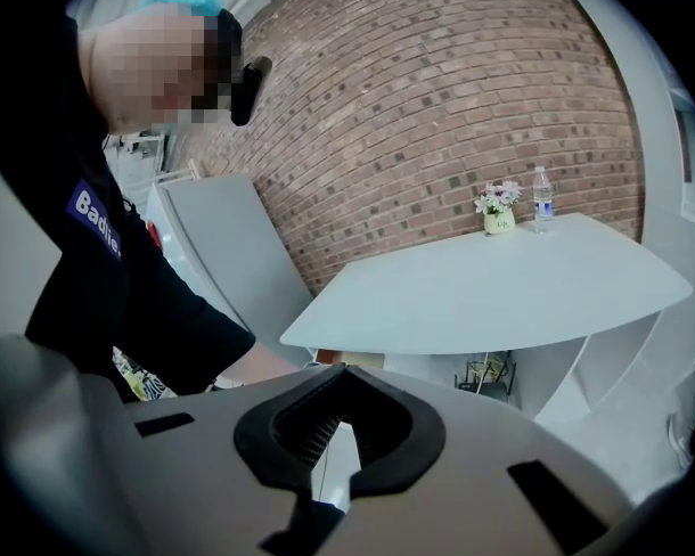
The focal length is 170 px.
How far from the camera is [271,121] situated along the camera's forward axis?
0.69 metres

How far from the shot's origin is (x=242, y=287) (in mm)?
750

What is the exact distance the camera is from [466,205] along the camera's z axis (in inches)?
24.75

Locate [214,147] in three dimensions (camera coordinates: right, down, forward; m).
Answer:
(-0.947, -0.928, 0.866)

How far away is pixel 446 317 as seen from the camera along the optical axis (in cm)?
37.4

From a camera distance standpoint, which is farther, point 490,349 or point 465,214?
point 465,214

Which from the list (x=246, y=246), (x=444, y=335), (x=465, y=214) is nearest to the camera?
(x=444, y=335)

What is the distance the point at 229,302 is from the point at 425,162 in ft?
3.41

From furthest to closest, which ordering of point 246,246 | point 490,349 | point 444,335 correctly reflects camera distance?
point 246,246 > point 444,335 > point 490,349

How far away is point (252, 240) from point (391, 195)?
0.74 m

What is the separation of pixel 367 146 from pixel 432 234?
1.627ft

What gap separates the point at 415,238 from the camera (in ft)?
2.60

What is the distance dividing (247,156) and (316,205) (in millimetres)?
569

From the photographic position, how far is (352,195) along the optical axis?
2.581ft

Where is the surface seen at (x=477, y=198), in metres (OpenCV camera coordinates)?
(0.558, -0.337, 0.595)

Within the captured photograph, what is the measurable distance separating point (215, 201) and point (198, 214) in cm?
12.1

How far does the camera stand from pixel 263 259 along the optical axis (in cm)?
88.8

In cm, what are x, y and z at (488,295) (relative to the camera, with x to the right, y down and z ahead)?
(35.1, 4.5, 36.1)

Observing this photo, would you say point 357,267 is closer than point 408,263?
No

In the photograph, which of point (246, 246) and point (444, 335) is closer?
point (444, 335)

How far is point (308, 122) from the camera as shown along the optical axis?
651 millimetres

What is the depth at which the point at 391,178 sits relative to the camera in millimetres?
685

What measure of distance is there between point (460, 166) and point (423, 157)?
161mm
